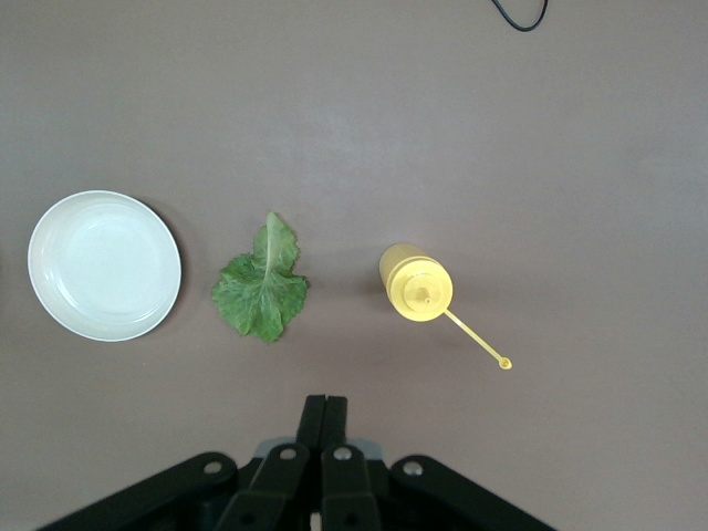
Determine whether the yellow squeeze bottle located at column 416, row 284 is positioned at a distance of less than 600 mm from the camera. yep
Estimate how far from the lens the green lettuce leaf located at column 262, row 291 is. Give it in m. 0.561 m
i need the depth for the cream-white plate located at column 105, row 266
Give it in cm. 56.9 cm
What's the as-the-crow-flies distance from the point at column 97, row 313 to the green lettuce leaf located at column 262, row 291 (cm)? 23.0 cm
